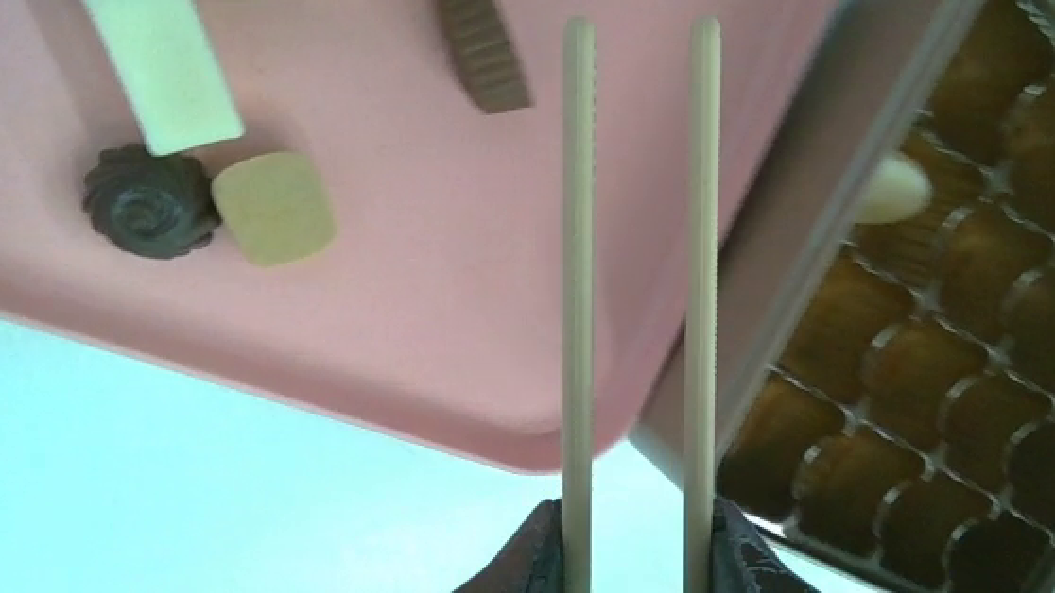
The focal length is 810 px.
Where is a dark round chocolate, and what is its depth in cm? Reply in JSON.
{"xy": [150, 203], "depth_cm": 19.2}
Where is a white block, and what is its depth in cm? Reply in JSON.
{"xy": [144, 10], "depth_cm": 18.0}
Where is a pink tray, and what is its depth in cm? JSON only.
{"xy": [394, 335], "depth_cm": 24.2}
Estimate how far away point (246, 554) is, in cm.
24.8
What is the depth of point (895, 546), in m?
0.294
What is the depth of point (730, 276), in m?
0.260
